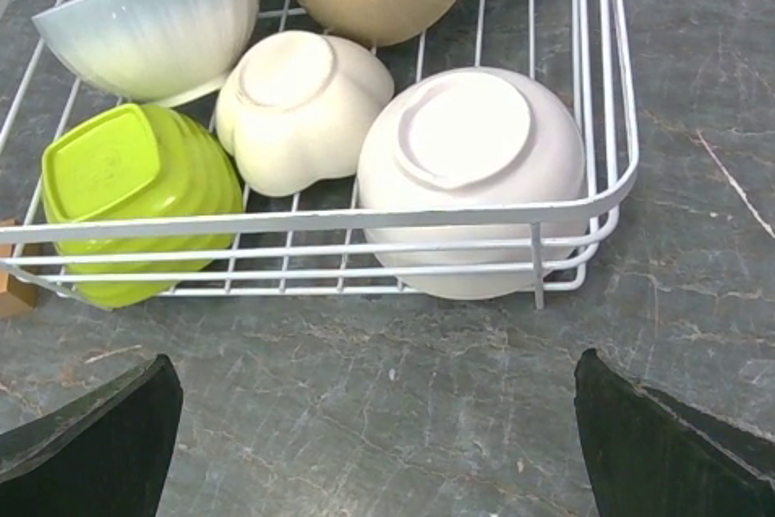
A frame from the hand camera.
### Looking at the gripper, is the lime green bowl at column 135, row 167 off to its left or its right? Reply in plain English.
Relative to the gripper, the lime green bowl at column 135, row 167 is on the left.

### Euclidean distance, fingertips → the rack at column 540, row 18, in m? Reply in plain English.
The separation between the fingertips and the rack at column 540, row 18 measures 0.331 metres.

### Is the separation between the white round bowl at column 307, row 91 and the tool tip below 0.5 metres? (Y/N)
Y

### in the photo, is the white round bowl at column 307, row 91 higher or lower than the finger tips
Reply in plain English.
The white round bowl at column 307, row 91 is higher in the photo.

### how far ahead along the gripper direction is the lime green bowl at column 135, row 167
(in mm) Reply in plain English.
The axial distance from the jaws to the lime green bowl at column 135, row 167 is 175 millimetres.

